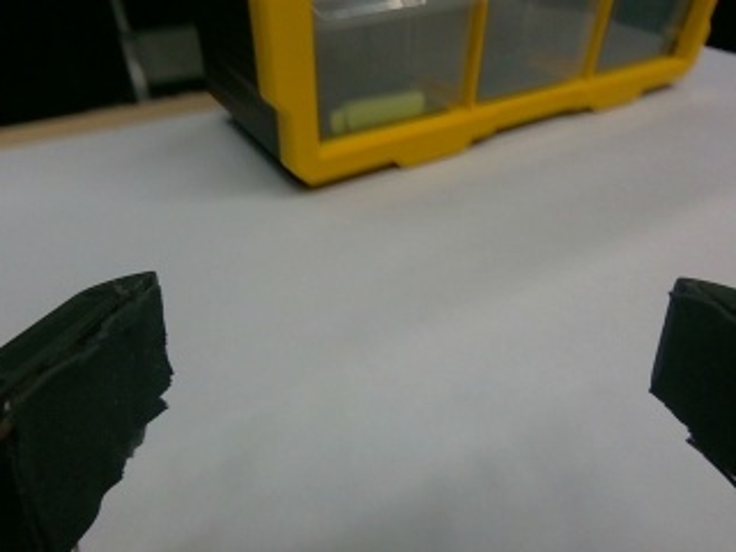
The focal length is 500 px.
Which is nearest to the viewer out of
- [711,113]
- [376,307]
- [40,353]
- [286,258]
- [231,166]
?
[40,353]

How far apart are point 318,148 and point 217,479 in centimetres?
18.4

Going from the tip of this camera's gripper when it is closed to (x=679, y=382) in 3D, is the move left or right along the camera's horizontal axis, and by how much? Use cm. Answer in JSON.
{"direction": "right", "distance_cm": 4.4}

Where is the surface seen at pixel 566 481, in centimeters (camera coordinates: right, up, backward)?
(6.4, -6.6, -16.0)

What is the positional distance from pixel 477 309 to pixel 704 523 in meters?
0.108

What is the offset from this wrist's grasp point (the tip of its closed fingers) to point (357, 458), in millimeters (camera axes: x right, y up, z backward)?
(-12, -53, -52)

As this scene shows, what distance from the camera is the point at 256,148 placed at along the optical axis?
346mm

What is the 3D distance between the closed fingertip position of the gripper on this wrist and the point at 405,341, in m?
0.095

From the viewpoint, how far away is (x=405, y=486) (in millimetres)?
158

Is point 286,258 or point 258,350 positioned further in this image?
point 286,258

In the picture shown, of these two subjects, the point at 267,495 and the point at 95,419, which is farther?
the point at 267,495

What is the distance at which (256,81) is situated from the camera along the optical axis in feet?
0.915

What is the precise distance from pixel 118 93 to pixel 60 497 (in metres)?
1.696

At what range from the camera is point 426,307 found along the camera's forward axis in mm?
223

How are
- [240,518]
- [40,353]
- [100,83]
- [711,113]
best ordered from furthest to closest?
[100,83] > [711,113] > [240,518] > [40,353]

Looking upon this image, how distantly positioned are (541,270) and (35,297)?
23.7cm

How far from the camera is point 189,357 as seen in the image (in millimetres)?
198

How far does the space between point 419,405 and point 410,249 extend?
0.316ft

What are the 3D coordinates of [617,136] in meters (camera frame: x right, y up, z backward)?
(0.184, 0.103, -0.369)

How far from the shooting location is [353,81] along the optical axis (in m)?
0.280

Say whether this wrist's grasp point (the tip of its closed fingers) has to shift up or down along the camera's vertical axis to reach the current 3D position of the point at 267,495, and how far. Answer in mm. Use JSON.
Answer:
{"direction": "down", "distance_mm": 61}

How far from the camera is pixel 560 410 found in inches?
7.15

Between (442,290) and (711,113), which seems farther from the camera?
(711,113)

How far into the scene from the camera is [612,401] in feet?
0.606

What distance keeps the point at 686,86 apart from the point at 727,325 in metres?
0.481

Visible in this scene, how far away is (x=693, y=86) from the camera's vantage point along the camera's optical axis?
1.488ft

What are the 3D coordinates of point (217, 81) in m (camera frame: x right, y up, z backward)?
(-0.103, 0.132, -0.338)
